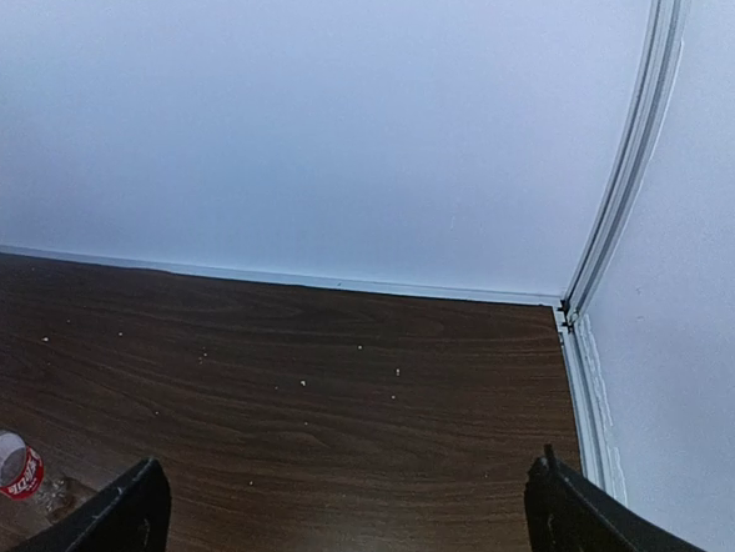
sideways and up-down fingertip shift to the bottle = left: 30.9 centimetres and down: 20.1 centimetres
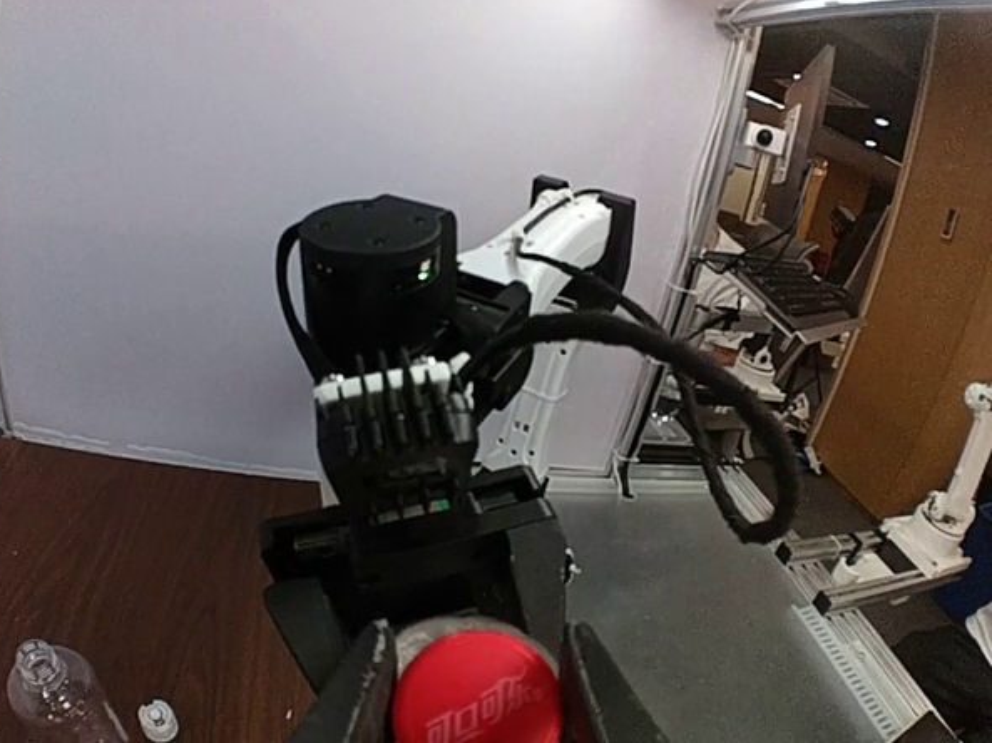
sideways and up-down fingertip shift to the bottle at pixel (52, 688) = left: 26.9 centimetres and down: 20.8 centimetres
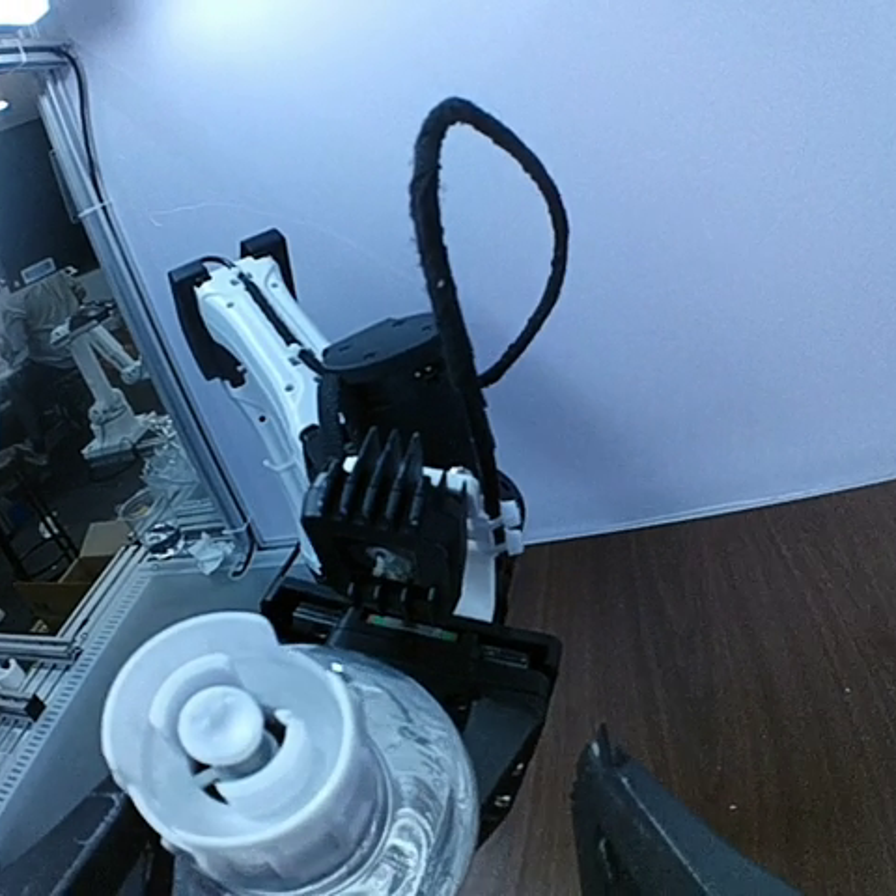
sideways and up-down fingertip shift to the white cap at pixel (238, 747) = left: 1.6 centimetres and up: 2.8 centimetres
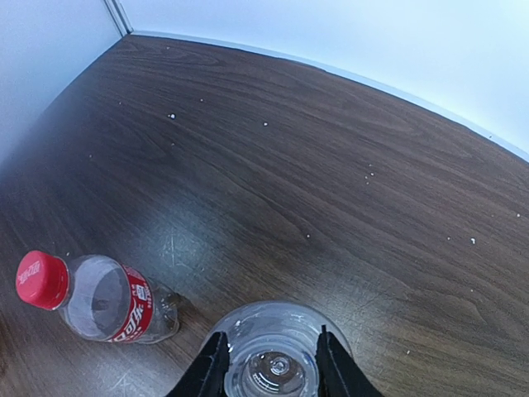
sideways and up-down fingertip shift to the red cap = left: 11.7 centimetres and up: 0.4 centimetres
